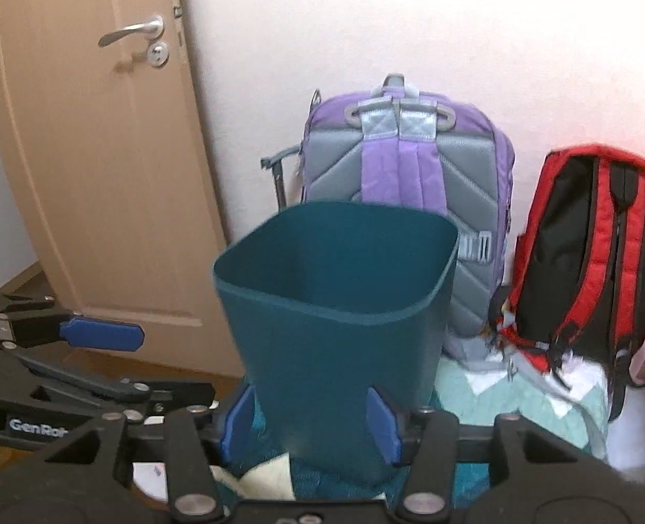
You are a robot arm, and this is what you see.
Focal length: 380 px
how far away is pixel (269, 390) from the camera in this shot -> around 15.9 in
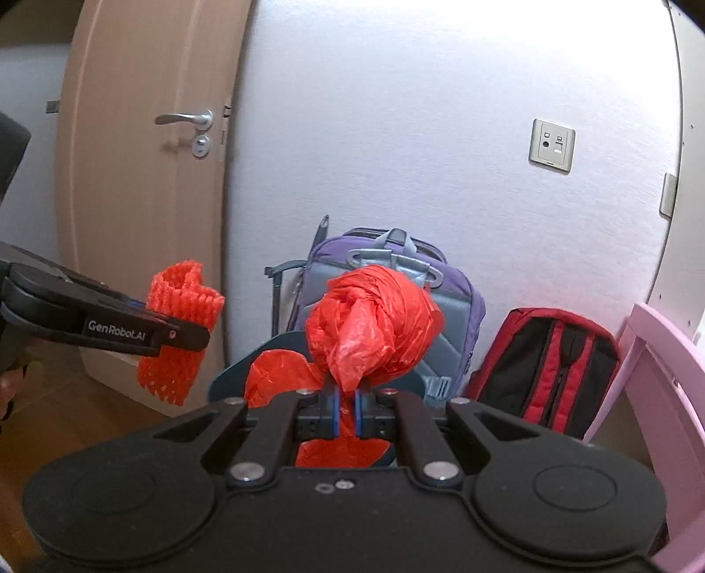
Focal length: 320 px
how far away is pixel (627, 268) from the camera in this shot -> around 17.8 in
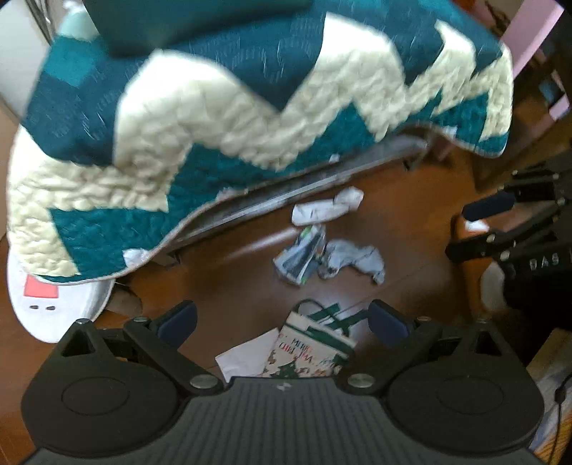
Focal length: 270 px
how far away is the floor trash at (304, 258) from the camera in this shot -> around 18.8 in
